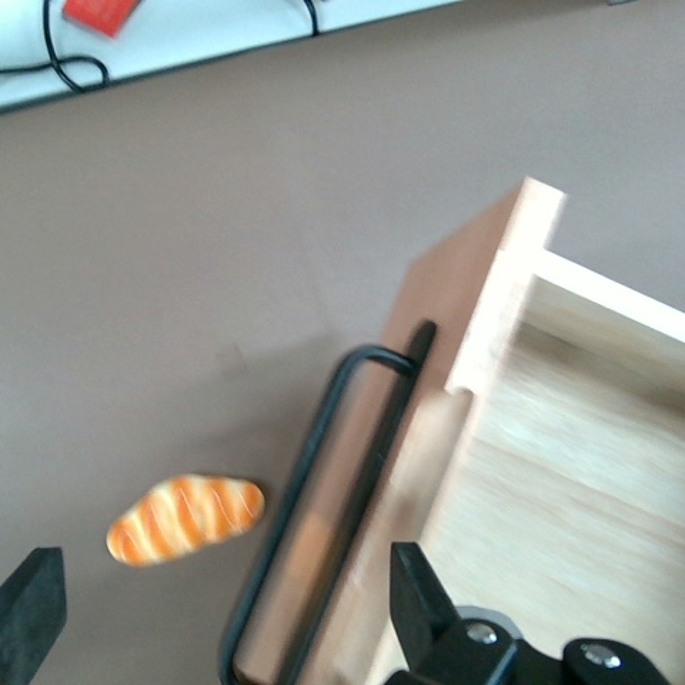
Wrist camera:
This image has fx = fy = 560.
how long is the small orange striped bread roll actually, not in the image 5.3 in.
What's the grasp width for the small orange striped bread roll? 2.5 in.
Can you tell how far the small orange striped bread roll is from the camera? 17.9 in.
